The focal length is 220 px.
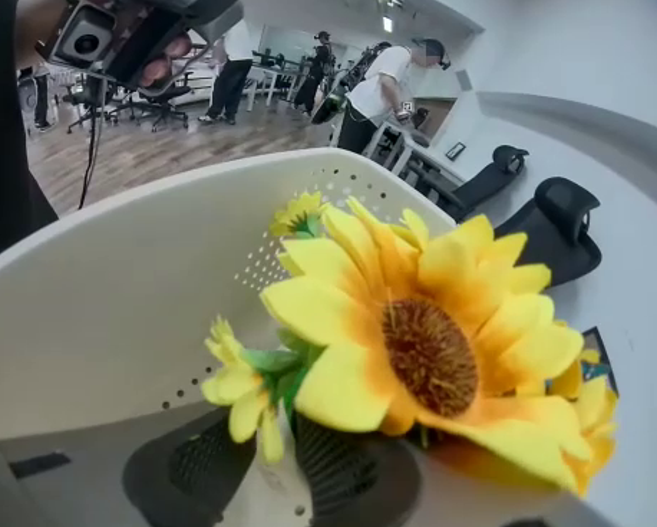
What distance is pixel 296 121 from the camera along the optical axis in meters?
3.19

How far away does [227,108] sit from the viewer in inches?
83.24

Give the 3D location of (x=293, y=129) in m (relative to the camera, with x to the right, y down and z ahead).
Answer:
(-0.427, -1.890, 2.829)

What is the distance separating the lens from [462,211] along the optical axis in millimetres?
1017

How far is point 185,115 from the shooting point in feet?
6.49

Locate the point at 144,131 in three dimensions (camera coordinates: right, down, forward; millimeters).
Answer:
(-1864, -1510, 1641)

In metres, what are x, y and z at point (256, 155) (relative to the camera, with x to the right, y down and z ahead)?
(-0.657, -1.054, 1.923)

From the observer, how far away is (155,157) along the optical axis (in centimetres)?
140.2

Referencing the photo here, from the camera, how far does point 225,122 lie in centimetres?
229.4

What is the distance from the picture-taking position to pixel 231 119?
2.26m

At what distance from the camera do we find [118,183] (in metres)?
1.07

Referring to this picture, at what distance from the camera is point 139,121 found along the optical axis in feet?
5.84
